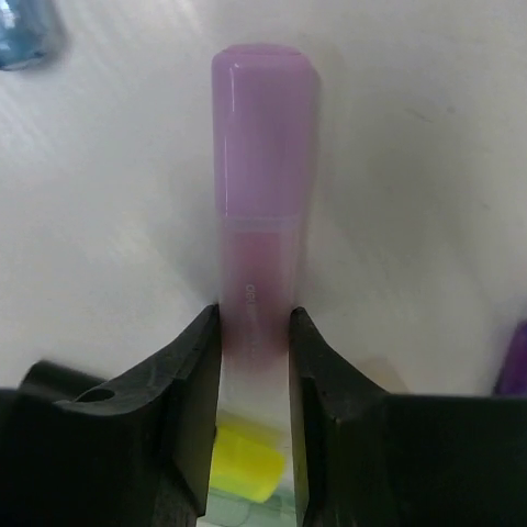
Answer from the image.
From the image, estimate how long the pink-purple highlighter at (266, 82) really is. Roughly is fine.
10 cm
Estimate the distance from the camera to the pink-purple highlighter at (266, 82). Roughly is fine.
10 cm
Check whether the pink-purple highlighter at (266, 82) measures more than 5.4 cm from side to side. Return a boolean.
false
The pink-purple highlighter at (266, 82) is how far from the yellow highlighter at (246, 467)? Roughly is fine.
14 cm
